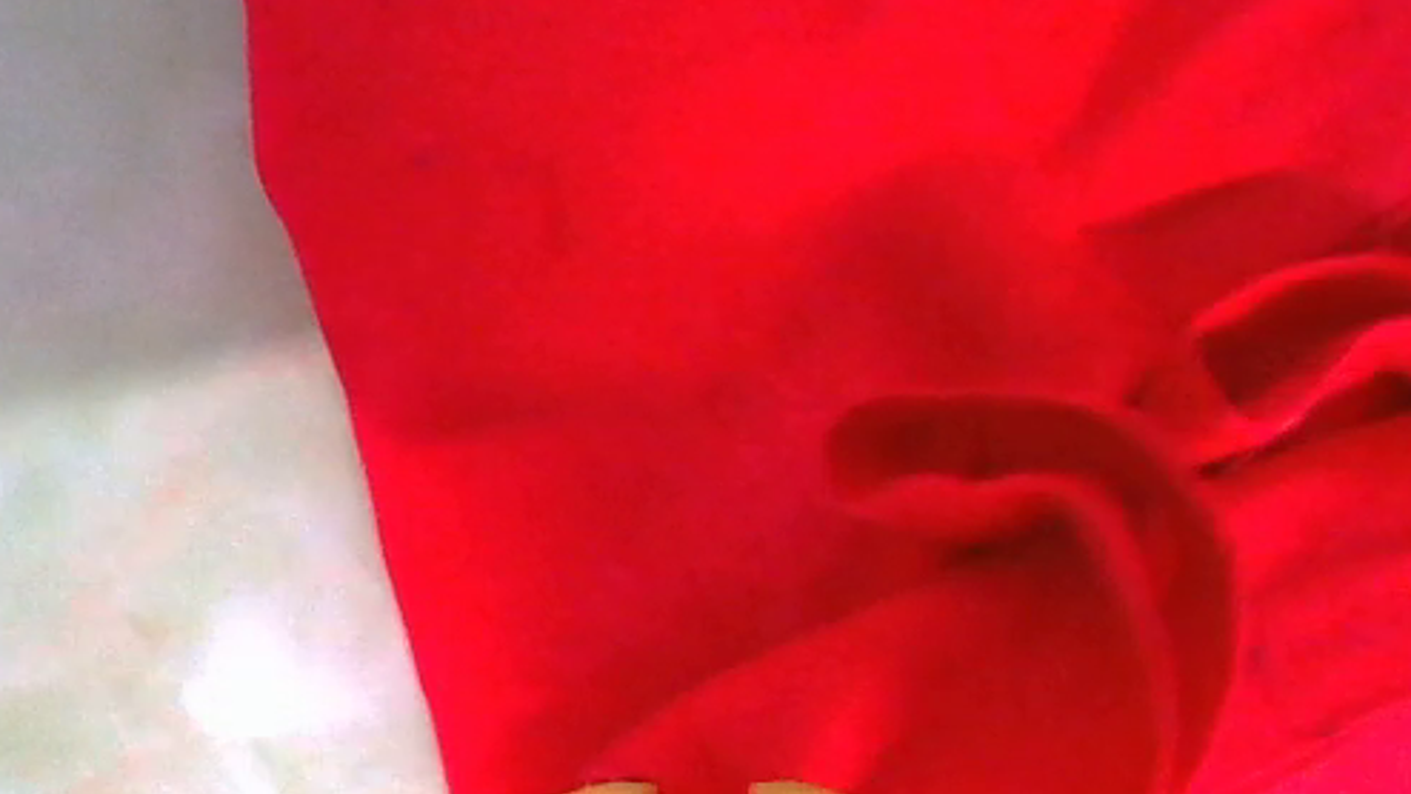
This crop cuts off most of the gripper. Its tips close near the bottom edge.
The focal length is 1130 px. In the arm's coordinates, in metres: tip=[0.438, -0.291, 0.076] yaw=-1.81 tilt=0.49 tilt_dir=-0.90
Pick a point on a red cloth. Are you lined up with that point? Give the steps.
Red cloth: pixel (946, 224)
Spot straight below the gripper: (600, 628)
Gap right in the image: about 0.044 m
Gap up in the image: about 0.048 m
Image right, in the arm's axes = (cos(yaw), sin(yaw)) = (cos(-1.81), sin(-1.81)) = (-0.237, -0.972)
Image up, in the arm's axes = (-sin(yaw), cos(yaw)) = (0.972, -0.237)
Move = gap right * image right + gap up * image up = 0.044 * (-0.237, -0.972) + 0.048 * (0.972, -0.237) = (0.036, -0.054) m
Target = tip + move = (0.438, -0.291) + (0.036, -0.054) = (0.474, -0.345) m
Length of the move = sqrt(0.036^2 + (-0.054)^2) = 0.065 m
Lined up (within 0.02 m)? 0.065 >= 0.02, so no
